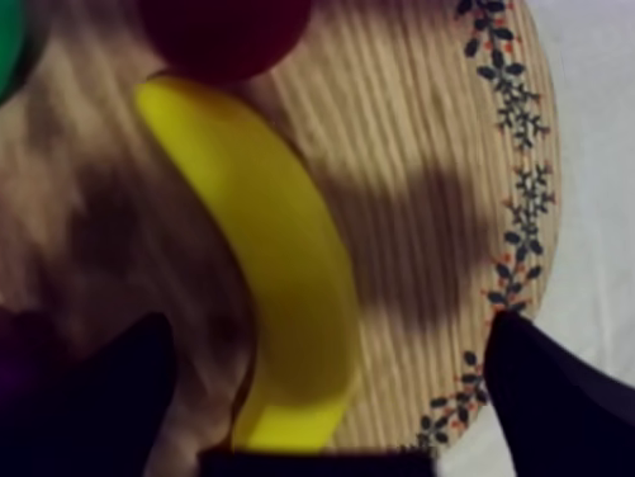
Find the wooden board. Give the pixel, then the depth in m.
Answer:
(417, 165), 0.165 m

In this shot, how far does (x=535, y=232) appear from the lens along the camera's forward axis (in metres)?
0.17

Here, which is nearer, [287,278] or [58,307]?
[287,278]

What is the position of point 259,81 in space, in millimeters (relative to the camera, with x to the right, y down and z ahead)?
(-19, -50, 151)

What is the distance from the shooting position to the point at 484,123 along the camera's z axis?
0.531 feet

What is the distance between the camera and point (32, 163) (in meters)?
0.14

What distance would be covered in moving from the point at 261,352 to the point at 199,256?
0.04 metres

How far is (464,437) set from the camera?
0.21 meters

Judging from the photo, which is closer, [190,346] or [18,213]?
[18,213]

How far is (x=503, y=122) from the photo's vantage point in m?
0.16

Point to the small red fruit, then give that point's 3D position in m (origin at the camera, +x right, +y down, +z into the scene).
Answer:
(222, 33), at (-0.024, -0.051, 0.114)

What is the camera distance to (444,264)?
17.4 centimetres

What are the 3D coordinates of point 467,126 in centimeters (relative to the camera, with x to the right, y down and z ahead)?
(5.1, -3.9, 16.2)

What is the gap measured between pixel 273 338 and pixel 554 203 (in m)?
0.12

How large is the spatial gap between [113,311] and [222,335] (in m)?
0.04

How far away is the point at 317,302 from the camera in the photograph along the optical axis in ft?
0.44

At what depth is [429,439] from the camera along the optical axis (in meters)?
0.19

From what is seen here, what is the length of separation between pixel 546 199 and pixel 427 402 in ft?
0.30

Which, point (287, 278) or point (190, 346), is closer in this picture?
point (287, 278)
